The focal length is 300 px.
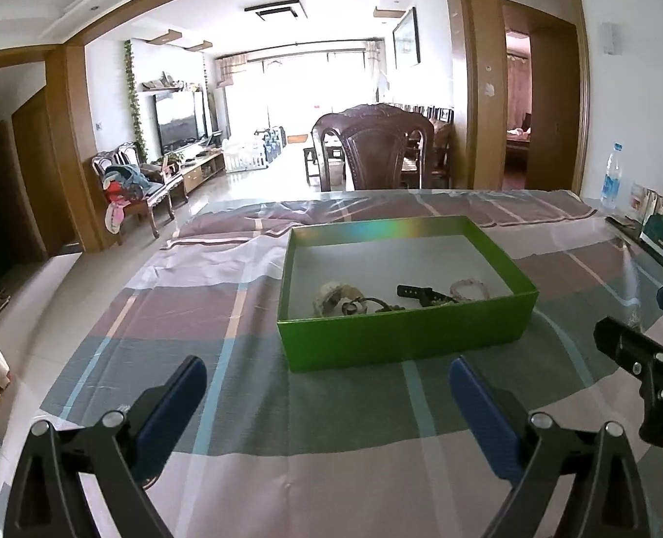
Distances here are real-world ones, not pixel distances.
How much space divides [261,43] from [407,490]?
20.198 feet

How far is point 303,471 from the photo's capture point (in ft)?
0.669

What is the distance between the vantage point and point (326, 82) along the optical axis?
4.932m

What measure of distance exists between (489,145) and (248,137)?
402.5 centimetres

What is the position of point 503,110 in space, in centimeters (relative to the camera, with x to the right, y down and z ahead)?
(133.5, -122.9, 180.8)

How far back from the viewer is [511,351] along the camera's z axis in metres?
0.290

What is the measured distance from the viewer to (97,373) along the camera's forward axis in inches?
11.21

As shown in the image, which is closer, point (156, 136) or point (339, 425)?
point (339, 425)

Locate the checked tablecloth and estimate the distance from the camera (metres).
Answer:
[326,421], 0.246 metres

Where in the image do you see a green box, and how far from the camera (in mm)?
(404,335), 276 mm

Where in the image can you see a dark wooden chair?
(375,151)

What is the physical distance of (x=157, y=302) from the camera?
1.362 ft

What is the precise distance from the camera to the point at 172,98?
351.3 centimetres

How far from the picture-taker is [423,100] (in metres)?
3.127

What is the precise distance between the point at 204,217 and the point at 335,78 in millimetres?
5482

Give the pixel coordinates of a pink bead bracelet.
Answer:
(468, 287)

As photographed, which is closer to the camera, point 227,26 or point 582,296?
point 582,296

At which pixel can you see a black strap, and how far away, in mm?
[416, 293], 379 mm

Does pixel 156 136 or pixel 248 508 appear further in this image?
pixel 156 136

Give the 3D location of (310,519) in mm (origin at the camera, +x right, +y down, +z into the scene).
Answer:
(-15, 188, 166)

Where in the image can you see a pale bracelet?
(332,295)

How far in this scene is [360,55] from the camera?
4663 millimetres

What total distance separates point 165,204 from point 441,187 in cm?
296.4
